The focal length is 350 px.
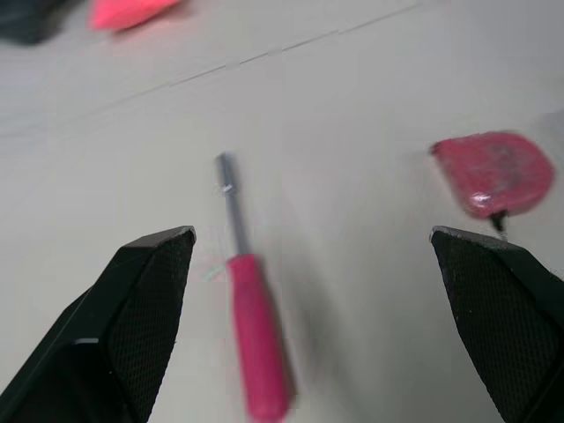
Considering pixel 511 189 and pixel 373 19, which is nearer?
pixel 511 189

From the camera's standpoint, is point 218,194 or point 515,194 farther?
point 218,194

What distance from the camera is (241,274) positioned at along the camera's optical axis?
19.3 cm

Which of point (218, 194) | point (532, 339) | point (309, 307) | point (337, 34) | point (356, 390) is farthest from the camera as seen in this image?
point (337, 34)

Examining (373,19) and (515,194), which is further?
(373,19)

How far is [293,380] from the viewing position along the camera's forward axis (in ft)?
0.570

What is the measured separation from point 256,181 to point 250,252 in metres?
0.054

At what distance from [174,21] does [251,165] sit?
0.259 m

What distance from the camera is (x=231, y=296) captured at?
0.199 meters

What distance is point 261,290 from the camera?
0.189m

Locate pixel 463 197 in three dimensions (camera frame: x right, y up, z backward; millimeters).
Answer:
(110, 7, -208)

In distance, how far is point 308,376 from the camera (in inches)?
6.84

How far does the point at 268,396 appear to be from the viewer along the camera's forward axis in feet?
0.511

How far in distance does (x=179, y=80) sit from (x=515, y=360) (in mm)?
339

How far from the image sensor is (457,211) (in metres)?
0.211

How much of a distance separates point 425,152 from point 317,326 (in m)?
0.140

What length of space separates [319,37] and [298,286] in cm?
25.4

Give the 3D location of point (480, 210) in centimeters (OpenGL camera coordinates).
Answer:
(11.6, 0.0, -20.0)

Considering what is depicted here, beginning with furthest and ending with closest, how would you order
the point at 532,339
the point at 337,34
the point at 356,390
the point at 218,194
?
the point at 337,34
the point at 218,194
the point at 356,390
the point at 532,339

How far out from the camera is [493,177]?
20.0cm

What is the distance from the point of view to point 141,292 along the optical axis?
6.6cm

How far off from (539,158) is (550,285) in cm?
18.2

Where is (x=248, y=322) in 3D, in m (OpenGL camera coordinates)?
(-0.017, -0.057, -0.176)
